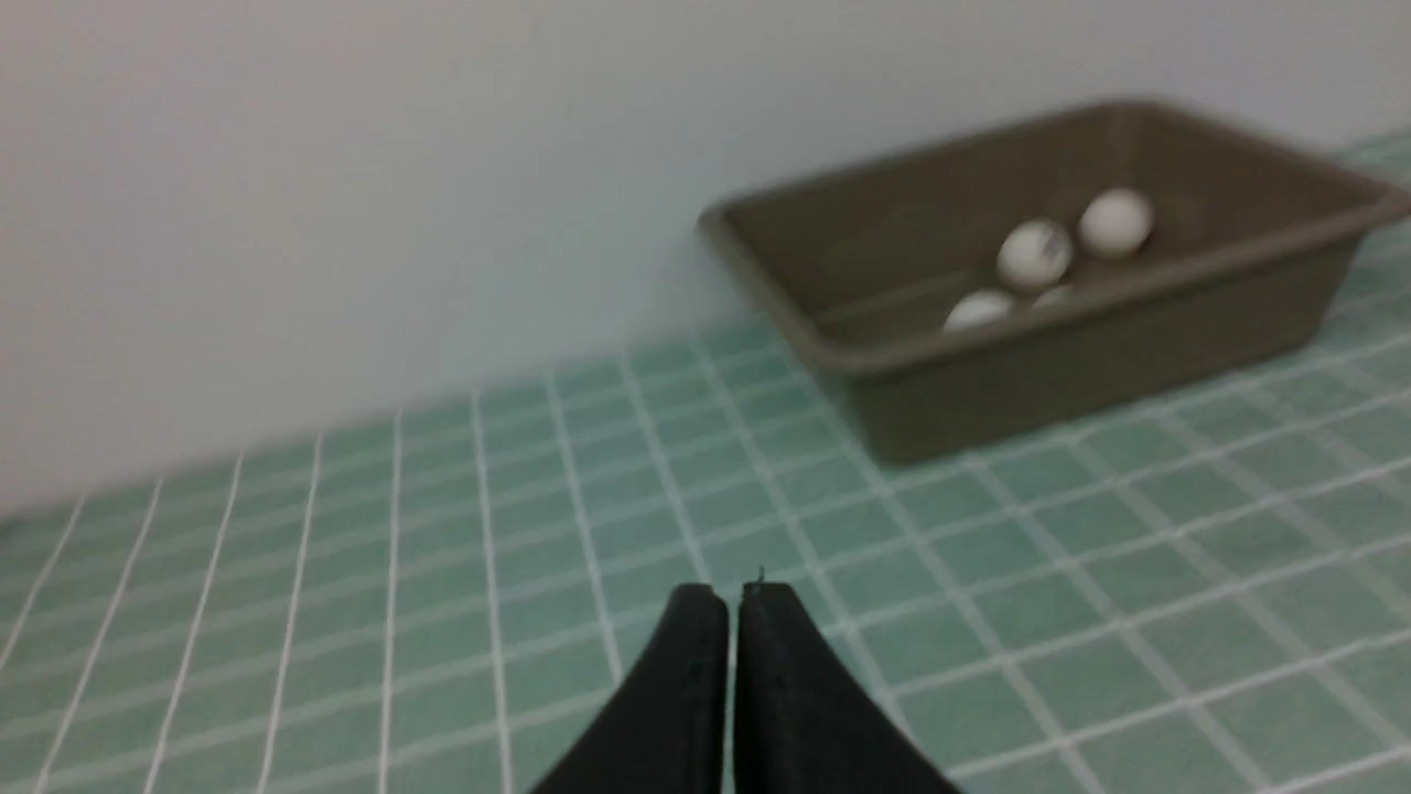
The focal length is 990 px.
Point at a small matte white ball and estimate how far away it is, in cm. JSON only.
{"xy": [1115, 227], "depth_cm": 61.5}
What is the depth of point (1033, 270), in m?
0.601
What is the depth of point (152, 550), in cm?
56.6
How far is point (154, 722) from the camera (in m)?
0.451
